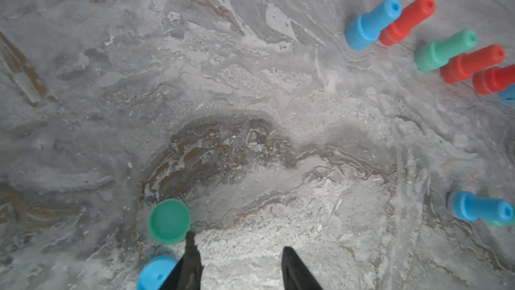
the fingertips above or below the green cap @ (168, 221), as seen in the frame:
Below.
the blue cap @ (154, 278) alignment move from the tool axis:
Left by 5.4 cm / down by 3.5 cm.
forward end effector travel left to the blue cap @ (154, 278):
1.2 cm.
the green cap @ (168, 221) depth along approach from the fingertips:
3.2 cm.
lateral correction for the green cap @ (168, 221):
Left.
